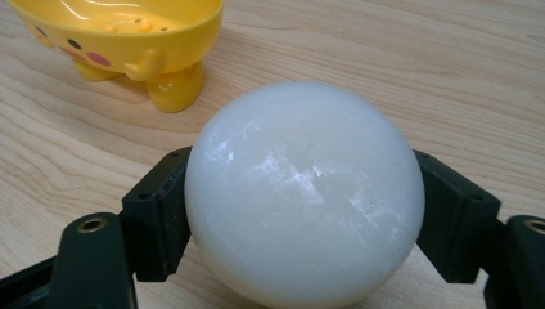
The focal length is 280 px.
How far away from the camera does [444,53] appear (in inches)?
7.50

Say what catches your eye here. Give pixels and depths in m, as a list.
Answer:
- bowl (127, 39): 0.116 m
- glossy white ball (306, 193): 0.066 m

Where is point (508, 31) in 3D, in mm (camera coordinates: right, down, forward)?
(172, -89, 202)

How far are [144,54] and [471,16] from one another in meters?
0.236

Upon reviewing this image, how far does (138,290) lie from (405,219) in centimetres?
11.0

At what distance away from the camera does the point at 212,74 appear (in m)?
0.182

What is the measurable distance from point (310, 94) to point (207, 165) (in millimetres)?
34

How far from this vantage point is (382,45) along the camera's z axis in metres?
0.195

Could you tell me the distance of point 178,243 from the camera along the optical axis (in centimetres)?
7.5

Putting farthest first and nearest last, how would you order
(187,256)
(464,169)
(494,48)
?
(494,48) > (464,169) > (187,256)

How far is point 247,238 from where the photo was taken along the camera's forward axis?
0.210 feet

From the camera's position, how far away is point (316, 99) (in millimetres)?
78

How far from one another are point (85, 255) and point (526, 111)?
0.221 m

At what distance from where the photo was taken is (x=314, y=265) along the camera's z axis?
2.42 inches

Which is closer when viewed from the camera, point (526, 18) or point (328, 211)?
point (328, 211)

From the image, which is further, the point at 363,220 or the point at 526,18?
the point at 526,18

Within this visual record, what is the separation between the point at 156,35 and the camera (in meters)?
0.116

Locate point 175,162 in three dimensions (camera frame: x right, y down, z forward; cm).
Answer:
(-2.9, 0.3, 8.4)
